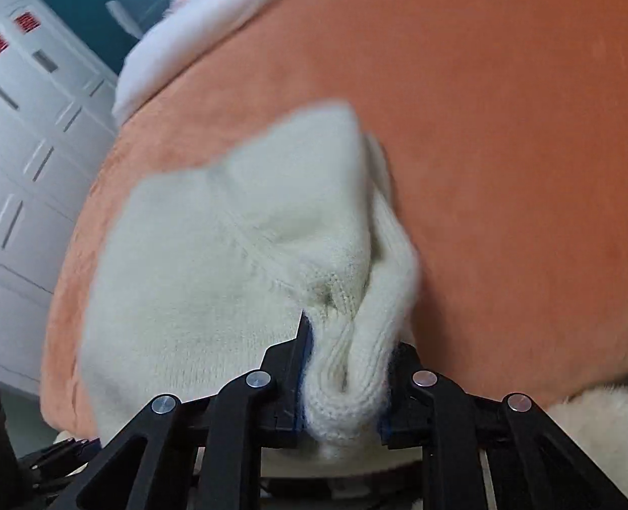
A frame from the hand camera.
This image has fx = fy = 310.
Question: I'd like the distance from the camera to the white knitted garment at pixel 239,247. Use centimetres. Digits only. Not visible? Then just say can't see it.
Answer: 14.6

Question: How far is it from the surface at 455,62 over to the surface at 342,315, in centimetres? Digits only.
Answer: 24.0

